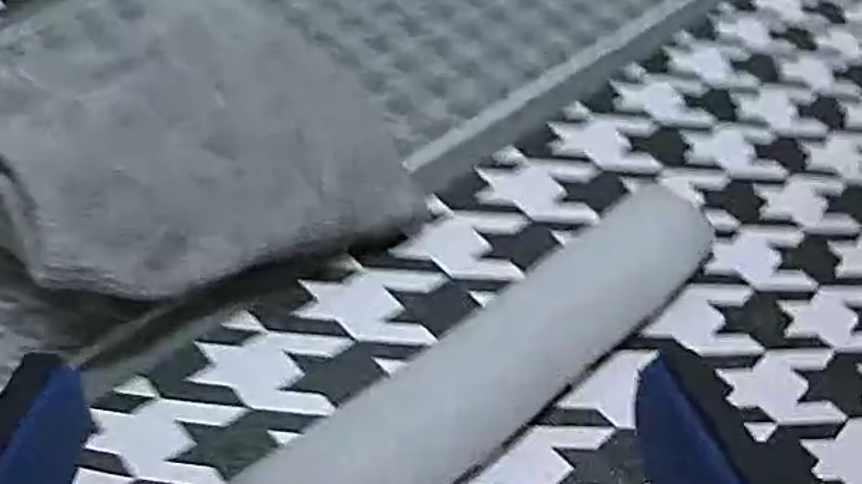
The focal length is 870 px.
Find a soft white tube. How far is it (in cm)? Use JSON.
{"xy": [408, 436], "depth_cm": 13.7}
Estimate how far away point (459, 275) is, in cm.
17.3
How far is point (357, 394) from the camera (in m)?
0.153
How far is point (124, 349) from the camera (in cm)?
15.8
